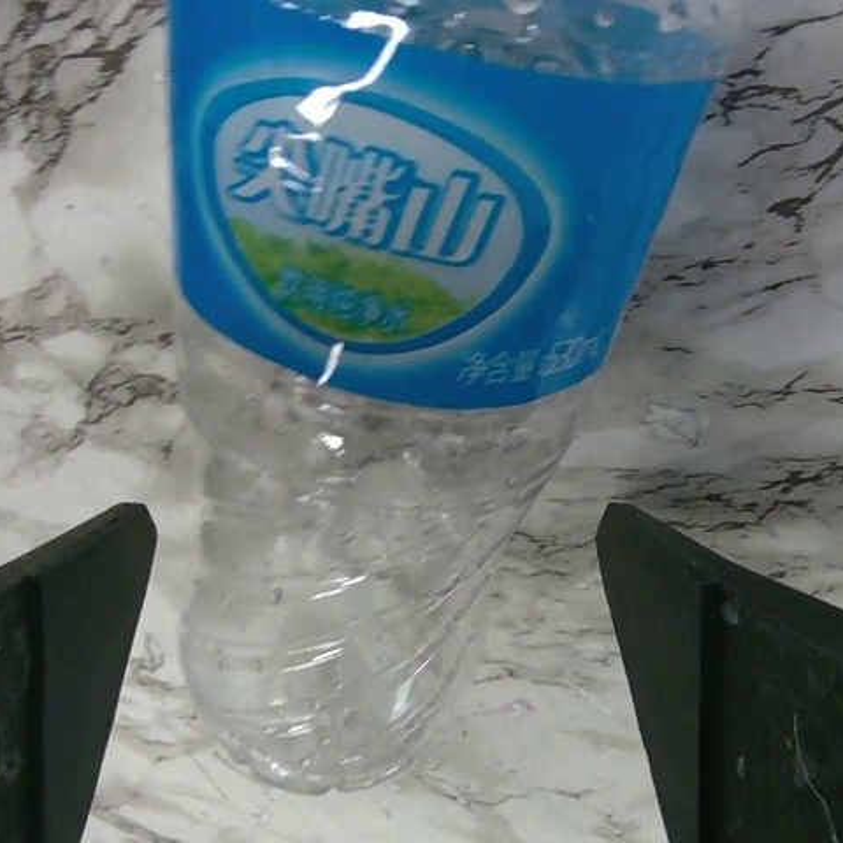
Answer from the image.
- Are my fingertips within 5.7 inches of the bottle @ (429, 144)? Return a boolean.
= True
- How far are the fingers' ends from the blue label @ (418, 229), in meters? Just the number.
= 0.08
